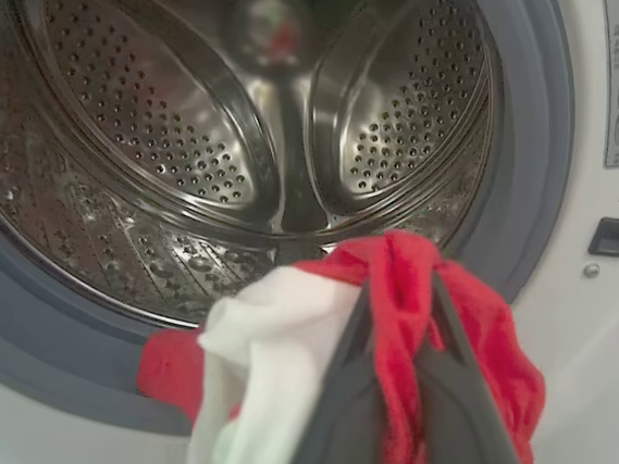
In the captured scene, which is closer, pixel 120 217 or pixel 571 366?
pixel 571 366

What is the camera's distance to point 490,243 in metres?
0.282

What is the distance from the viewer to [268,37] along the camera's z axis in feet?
1.824

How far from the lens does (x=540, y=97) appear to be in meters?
0.224

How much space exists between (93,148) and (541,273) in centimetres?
51.3

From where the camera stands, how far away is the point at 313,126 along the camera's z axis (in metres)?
0.607

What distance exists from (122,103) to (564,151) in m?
0.501

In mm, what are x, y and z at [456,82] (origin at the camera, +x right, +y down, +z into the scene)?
(169, -174, 594)

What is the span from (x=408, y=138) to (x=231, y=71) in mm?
216

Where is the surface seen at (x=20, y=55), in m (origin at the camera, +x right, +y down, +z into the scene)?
(-0.278, -0.171, 0.557)

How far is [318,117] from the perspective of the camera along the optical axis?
602 mm

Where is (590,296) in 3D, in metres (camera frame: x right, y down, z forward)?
(0.155, 0.036, 0.273)

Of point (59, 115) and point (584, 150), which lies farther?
point (59, 115)

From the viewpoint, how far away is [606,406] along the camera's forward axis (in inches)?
11.95

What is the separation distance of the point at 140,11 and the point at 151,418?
40.1cm

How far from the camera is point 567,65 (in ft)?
0.711

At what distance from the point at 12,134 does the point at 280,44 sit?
0.868 ft

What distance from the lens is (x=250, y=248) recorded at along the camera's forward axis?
65.3 centimetres

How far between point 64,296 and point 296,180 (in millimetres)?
333

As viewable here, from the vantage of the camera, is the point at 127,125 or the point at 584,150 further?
the point at 127,125

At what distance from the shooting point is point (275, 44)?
1.834ft
